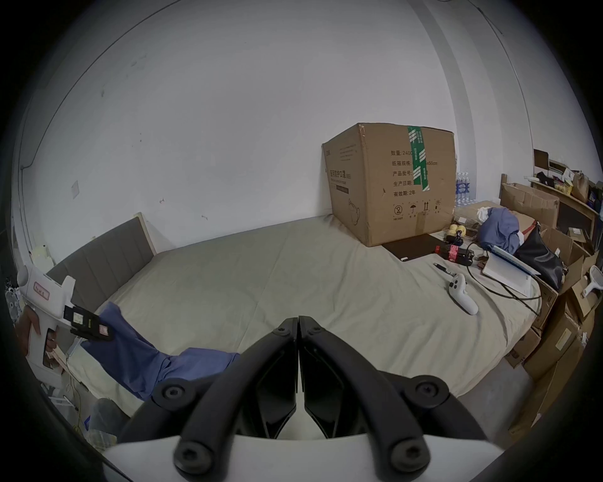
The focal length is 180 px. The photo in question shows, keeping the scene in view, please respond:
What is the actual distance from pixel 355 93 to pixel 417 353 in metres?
1.442

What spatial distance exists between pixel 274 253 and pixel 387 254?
1.583 ft

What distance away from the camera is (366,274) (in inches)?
21.63

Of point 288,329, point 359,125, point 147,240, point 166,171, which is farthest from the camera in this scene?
point 147,240

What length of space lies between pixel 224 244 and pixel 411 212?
3.355 feet

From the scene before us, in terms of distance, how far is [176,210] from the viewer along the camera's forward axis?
1.115m

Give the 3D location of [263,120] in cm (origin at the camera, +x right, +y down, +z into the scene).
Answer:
(-24.8, -78.7, 97.6)

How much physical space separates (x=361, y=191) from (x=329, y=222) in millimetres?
422

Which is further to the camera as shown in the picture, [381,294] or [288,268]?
[288,268]

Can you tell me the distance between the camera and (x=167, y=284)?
682mm

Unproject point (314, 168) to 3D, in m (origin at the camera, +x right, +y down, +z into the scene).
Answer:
(0.086, -0.492, 1.142)

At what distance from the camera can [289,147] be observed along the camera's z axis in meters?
1.068

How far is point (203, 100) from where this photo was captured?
84.9 centimetres

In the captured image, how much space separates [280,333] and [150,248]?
1.612 m

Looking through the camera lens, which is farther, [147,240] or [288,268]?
[147,240]

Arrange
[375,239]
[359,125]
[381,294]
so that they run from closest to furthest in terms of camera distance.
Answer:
1. [381,294]
2. [359,125]
3. [375,239]

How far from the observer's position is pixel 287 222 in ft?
3.971

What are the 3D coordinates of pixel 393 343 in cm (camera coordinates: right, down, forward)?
(19.5, 21.7, 30.8)

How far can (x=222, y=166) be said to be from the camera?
105.9cm

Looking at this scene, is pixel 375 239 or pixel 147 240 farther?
pixel 147 240

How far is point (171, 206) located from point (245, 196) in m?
0.600

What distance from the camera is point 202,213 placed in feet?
3.790

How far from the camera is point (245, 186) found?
113.4cm
